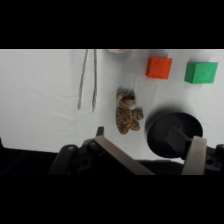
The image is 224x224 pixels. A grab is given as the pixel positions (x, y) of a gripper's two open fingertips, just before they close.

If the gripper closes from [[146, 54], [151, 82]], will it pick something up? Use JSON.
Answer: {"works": true}

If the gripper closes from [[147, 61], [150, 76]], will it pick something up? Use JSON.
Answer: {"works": false, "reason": "too_narrow"}

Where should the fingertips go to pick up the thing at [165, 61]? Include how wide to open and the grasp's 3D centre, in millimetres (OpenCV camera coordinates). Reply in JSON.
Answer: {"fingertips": [[156, 83], [157, 51]], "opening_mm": 88, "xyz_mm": [132, -133, 357]}

